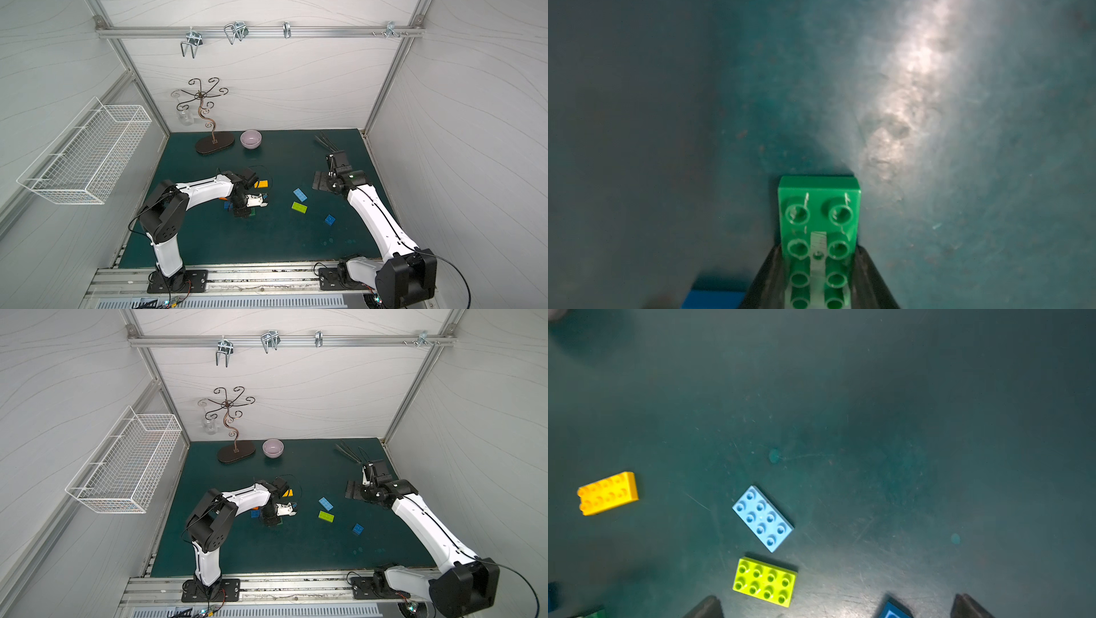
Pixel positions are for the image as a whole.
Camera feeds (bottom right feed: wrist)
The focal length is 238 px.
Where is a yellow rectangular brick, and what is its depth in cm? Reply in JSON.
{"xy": [607, 493], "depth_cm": 29.1}
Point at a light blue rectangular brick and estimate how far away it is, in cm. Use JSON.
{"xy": [763, 517], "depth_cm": 26.4}
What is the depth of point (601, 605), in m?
0.29
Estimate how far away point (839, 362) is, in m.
0.29
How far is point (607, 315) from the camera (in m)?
0.33
